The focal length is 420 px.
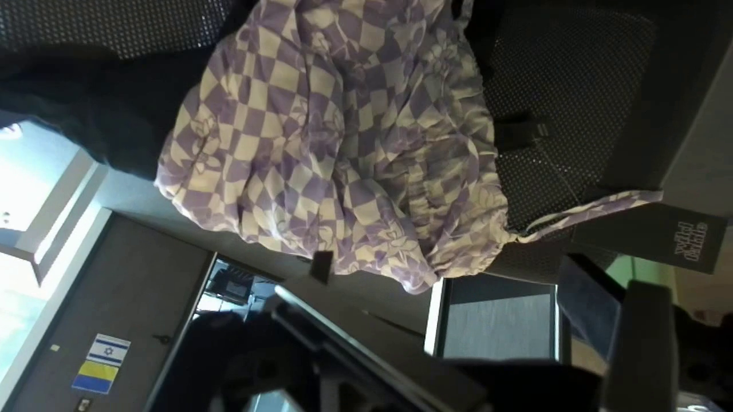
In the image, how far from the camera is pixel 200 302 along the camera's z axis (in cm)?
428.9

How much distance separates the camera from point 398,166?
0.26 meters

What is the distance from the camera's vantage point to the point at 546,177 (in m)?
0.28

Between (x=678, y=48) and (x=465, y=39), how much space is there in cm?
12.9

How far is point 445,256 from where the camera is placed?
0.919 ft

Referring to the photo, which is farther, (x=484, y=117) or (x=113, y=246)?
(x=113, y=246)

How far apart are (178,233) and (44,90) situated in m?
4.33

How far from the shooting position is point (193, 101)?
24.0 centimetres

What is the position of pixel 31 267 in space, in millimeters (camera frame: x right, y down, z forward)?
(-1360, 239, 1699)

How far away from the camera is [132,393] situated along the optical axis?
377.2 cm

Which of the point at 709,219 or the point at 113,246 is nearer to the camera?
the point at 709,219

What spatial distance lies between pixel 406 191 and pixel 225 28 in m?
0.15

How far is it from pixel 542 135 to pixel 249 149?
18.7cm

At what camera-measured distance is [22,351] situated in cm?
351.9

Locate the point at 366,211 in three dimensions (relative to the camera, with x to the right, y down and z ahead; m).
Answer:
(-0.001, 0.002, 0.249)

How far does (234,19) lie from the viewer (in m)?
0.26

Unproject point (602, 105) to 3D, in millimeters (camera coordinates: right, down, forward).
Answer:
(151, -66, 271)

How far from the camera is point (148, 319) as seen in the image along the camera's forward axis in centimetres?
396.7

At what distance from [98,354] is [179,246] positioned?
115.1 centimetres

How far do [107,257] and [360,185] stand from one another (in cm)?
445.4

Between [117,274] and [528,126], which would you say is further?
[117,274]
